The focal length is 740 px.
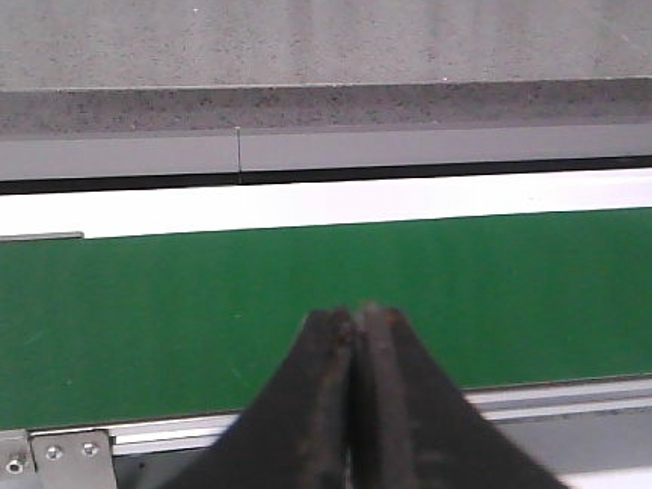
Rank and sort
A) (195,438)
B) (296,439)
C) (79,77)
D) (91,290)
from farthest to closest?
(79,77) → (91,290) → (195,438) → (296,439)

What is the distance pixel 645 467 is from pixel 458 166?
12.75 inches

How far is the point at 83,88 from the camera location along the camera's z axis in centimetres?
58.3

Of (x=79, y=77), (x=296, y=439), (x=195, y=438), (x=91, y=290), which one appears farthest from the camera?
(x=79, y=77)

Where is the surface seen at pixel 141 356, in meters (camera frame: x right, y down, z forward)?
(-0.093, 0.056, 0.385)

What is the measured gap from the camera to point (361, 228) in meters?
0.482

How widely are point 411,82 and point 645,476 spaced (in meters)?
0.342

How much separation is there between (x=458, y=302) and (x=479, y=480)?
35.6 cm

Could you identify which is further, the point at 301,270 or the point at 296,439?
the point at 301,270

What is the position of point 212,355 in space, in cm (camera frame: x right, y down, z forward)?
(-5.8, 5.6, 38.6)

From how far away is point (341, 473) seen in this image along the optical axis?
0.079 m

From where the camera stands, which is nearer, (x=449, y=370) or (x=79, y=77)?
(x=449, y=370)

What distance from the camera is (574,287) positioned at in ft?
1.420

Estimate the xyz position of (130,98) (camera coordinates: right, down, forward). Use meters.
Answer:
(-0.155, -0.116, 0.589)

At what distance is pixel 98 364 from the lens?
0.380m

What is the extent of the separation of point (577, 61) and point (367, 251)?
0.323m

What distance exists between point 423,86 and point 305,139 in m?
0.111

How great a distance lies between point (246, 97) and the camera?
1.966 feet

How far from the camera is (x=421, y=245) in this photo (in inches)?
18.40

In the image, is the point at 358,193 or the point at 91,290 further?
the point at 358,193

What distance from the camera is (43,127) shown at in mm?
598

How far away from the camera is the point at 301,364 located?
0.323 feet

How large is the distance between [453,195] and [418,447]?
580 millimetres
